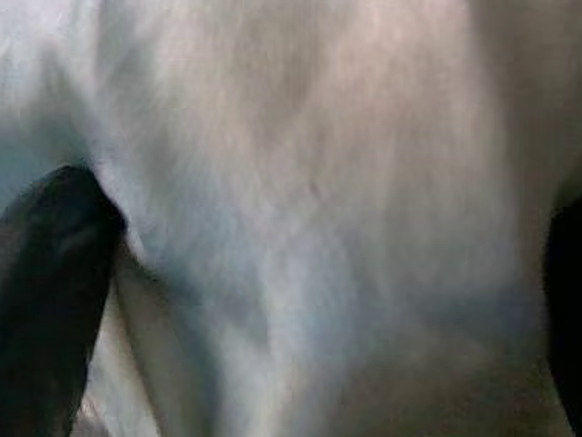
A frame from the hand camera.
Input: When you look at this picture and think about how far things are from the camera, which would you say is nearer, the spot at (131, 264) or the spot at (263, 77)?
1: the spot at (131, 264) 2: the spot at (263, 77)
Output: 2: the spot at (263, 77)
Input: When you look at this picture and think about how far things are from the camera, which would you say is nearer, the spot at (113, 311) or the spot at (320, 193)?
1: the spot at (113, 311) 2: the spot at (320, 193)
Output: 2: the spot at (320, 193)
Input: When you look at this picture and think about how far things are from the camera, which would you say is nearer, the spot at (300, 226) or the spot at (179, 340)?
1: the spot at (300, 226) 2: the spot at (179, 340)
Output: 1: the spot at (300, 226)
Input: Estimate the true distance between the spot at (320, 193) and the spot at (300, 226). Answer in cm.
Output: 0.4 centimetres
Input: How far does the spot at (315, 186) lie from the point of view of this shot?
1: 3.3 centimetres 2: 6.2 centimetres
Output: 2: 6.2 centimetres
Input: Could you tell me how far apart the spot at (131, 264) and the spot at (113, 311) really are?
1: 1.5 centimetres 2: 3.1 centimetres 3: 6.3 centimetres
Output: 1: 1.5 centimetres
